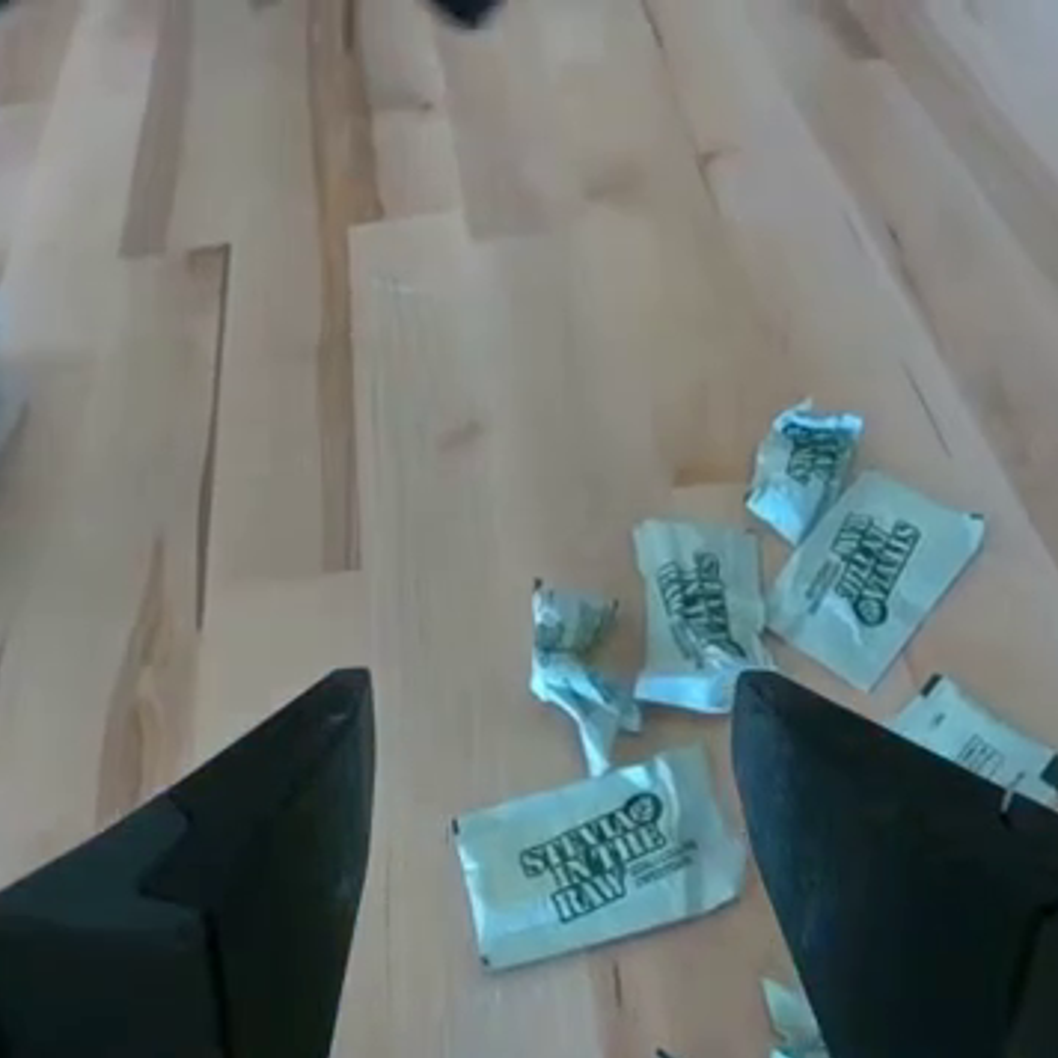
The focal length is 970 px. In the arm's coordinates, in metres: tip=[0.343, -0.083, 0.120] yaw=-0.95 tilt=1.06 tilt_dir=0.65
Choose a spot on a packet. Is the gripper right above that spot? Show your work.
Packet: pixel (601, 860)
Where the gripper would land: (555, 999)
Error right in the picture ~ 0.011 m
Error up in the picture ~ 0.025 m
Picture right, in the arm's axes = (cos(yaw), sin(yaw)) = (cos(-0.95), sin(-0.95)) = (0.582, -0.813)
Picture up, in the arm's axes = (-sin(yaw), cos(yaw)) = (0.813, 0.582)
Move = error right * picture right + error up * picture up = 0.011 * (0.582, -0.813) + 0.025 * (0.813, 0.582) = (0.027, 0.006) m
New position = tip + move = (0.343, -0.083) + (0.027, 0.006) = (0.370, -0.077) m
Distance to move = sqrt(0.027**2 + 0.006**2) = 0.028 m
Lined up (within 0.02 m)? 0.028 >= 0.02, so no
